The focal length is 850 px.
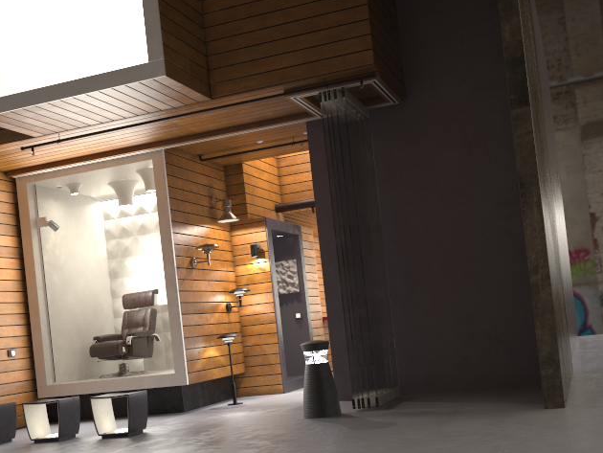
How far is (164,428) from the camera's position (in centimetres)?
801

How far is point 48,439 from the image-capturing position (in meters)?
7.86

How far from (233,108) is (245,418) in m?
3.07

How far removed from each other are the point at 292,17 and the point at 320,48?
0.41 meters

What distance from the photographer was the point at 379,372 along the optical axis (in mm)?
7880

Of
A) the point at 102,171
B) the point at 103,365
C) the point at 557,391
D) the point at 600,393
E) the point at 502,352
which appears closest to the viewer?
the point at 557,391

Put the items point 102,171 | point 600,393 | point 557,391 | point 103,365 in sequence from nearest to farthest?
point 557,391 < point 600,393 < point 102,171 < point 103,365

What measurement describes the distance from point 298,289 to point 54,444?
5.26 metres

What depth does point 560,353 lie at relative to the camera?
665cm

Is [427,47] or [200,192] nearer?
[427,47]

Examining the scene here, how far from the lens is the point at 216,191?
11.0 metres

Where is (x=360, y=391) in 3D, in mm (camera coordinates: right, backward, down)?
(550, -7805, 1532)

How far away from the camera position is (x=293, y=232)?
12.1 metres

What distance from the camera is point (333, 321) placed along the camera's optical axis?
358 inches

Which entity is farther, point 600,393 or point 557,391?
point 600,393

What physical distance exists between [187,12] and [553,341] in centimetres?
437

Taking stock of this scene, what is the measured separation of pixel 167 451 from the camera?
627cm

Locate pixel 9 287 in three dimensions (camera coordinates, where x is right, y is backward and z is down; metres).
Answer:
(-3.45, -9.94, 0.72)

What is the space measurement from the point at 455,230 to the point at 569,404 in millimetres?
2633

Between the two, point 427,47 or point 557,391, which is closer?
point 557,391

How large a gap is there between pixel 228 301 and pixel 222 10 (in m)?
3.99

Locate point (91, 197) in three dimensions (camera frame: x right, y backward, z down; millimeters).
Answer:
(-2871, -11645, -388)

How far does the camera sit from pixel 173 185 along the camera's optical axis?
988 centimetres
